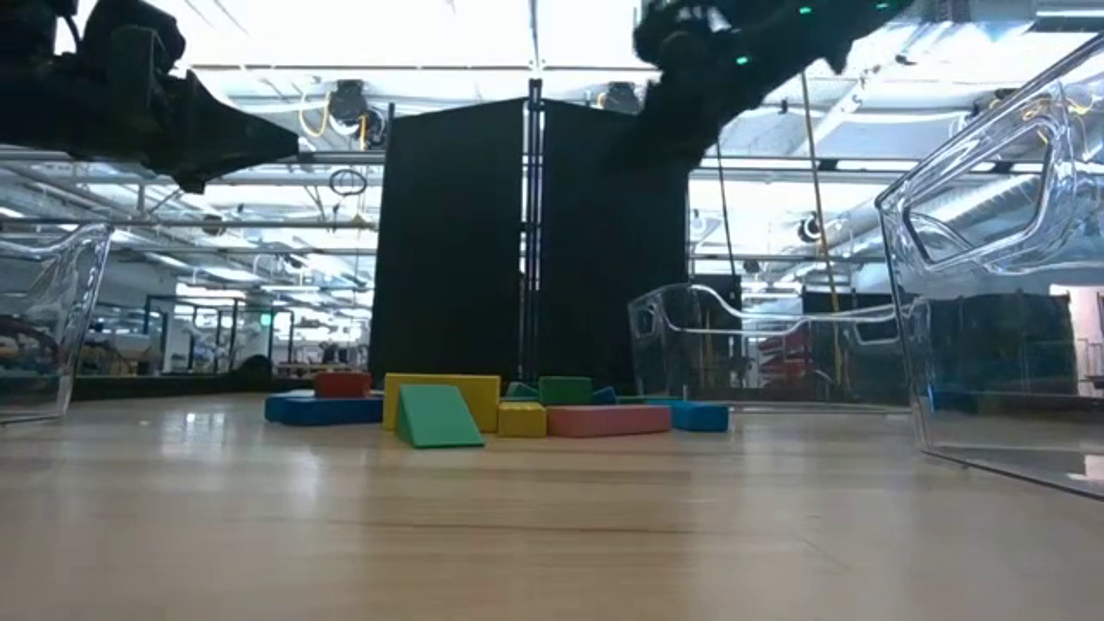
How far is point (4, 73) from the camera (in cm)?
35.8
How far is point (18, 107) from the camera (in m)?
0.360
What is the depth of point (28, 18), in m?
0.372
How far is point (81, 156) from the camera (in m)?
0.401
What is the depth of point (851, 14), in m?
0.440
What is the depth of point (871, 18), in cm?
44.5
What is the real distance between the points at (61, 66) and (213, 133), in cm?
9.4
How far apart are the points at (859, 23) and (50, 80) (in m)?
0.583
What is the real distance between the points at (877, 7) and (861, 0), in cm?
1.9
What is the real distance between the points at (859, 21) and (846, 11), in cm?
1.7
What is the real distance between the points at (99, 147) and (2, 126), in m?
0.050
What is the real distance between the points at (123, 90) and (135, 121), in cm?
1.7
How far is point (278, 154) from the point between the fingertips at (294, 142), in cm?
1.6
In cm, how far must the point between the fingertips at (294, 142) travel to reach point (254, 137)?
3.3
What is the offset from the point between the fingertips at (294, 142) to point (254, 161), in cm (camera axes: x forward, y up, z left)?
-0.2, -1.5, 3.0
